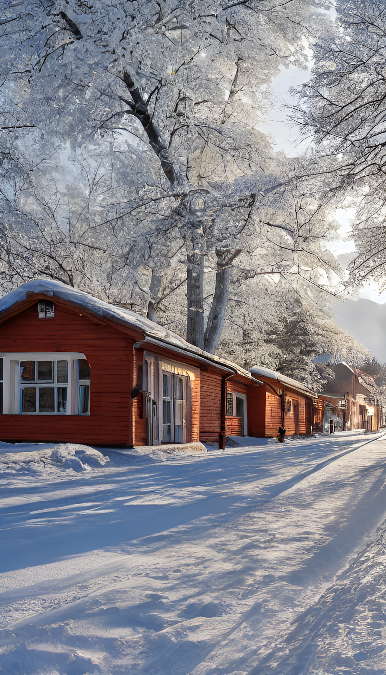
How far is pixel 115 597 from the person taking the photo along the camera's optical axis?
3.40 metres

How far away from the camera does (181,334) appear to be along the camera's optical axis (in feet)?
98.2

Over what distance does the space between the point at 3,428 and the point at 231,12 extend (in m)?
14.2

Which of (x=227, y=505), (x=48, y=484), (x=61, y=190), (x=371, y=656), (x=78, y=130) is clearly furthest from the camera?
(x=61, y=190)

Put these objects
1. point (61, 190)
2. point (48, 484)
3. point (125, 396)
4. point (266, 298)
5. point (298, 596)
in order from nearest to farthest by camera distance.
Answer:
point (298, 596), point (48, 484), point (125, 396), point (266, 298), point (61, 190)

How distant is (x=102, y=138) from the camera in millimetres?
18938

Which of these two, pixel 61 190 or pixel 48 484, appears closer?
pixel 48 484

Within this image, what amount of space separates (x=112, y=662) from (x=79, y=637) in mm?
303

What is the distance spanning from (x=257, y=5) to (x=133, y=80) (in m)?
5.47

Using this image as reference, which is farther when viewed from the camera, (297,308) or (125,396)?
(297,308)

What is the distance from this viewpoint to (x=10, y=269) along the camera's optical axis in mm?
21891

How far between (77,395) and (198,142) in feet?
45.2

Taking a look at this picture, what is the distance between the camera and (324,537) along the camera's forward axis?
5176 mm

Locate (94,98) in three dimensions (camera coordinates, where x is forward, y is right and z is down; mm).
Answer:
(16359, -3234, -7860)

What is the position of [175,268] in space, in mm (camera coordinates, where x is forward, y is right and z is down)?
(27328, -989, -3776)

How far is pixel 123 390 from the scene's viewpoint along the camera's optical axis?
12.9 meters

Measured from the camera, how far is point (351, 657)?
2668 mm

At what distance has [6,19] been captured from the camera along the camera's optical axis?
14852 millimetres

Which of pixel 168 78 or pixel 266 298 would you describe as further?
pixel 266 298

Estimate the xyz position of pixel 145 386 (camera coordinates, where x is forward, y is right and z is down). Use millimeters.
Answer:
(13445, -1272, 1323)

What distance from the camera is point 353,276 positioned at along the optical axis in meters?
16.2

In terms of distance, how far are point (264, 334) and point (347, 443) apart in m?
11.6

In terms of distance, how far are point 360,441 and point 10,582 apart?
24228mm
